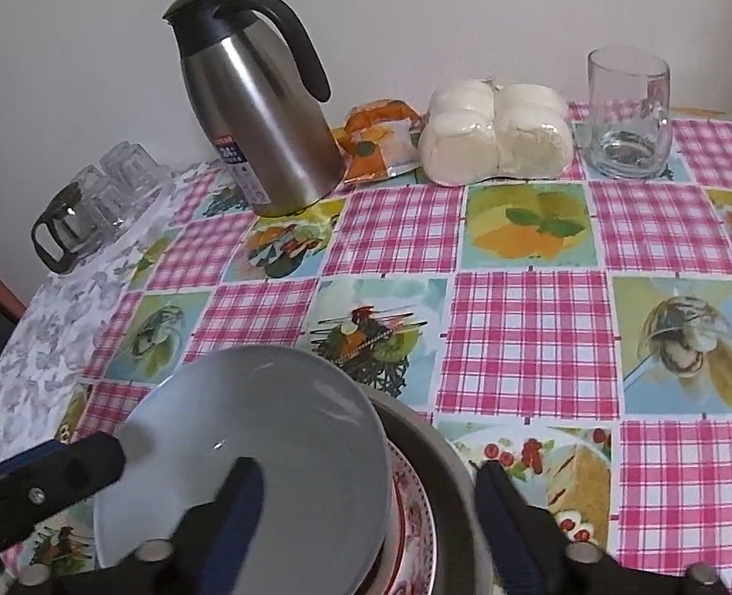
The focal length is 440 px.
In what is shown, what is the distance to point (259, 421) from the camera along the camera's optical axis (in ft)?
0.514

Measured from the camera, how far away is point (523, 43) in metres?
0.457

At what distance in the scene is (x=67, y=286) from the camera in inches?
23.79

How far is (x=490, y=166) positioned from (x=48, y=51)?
2.589ft

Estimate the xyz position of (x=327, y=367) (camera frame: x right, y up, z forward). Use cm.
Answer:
(-1.3, -2.4, 14.9)

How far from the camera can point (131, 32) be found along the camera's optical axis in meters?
0.527

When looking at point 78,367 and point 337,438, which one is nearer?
point 337,438

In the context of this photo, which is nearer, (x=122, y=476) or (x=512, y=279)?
(x=122, y=476)

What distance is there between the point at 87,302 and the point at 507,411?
0.567 metres

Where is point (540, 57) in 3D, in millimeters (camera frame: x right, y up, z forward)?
(218, 311, 464)

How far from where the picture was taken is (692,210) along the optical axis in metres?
0.311

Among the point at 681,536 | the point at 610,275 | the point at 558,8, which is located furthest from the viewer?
the point at 558,8

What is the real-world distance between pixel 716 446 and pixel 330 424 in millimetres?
239

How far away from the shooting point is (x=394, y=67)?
0.526m

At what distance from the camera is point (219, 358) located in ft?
0.538

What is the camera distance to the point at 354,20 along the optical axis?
1.595 feet

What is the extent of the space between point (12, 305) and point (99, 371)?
1.384 metres

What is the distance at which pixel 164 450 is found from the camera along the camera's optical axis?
15.3cm

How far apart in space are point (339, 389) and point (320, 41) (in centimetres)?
53.2

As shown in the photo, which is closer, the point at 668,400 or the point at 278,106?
the point at 668,400

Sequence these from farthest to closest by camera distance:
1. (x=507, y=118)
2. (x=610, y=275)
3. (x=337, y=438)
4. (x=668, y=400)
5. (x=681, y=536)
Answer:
(x=507, y=118), (x=610, y=275), (x=668, y=400), (x=681, y=536), (x=337, y=438)

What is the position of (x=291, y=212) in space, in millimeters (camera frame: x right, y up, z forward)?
(-84, 98, 485)

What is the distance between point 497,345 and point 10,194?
4.016ft
